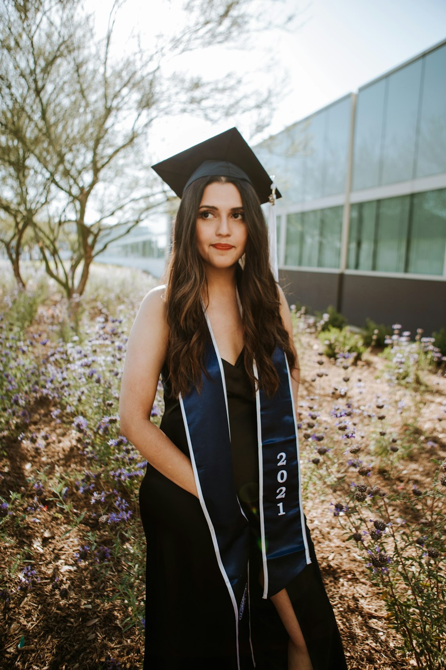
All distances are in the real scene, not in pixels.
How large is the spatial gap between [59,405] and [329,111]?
523 inches

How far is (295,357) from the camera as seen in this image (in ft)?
5.85

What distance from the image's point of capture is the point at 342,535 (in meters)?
2.47

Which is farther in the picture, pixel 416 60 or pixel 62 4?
pixel 416 60

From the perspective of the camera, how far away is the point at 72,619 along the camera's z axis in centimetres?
190

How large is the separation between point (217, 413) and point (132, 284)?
40.3ft

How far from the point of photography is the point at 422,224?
33.0 feet

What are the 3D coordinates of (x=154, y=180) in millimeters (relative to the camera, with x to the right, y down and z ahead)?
(-1362, -3075, 8125)

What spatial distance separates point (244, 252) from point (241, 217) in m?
0.15

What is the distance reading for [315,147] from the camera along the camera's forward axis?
13672mm

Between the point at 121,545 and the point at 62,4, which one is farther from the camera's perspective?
the point at 62,4

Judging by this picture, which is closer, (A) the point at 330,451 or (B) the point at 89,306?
(A) the point at 330,451

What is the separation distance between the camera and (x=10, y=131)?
20.7ft

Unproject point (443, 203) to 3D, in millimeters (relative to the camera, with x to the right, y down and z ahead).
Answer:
(5104, -3044, 9430)

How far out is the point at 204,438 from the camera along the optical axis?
142cm

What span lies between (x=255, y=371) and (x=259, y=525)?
585 mm

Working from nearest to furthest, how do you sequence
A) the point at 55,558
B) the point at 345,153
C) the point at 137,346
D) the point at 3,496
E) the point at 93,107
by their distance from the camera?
the point at 137,346, the point at 55,558, the point at 3,496, the point at 93,107, the point at 345,153

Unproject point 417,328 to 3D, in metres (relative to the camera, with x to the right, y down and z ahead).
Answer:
(4.72, -0.16, 9.91)

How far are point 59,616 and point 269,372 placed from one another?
1.53 metres

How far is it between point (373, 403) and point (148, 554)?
129 inches

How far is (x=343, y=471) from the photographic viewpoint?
9.73ft

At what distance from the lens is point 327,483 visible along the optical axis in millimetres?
2752

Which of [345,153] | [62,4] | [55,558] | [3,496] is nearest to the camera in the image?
[55,558]
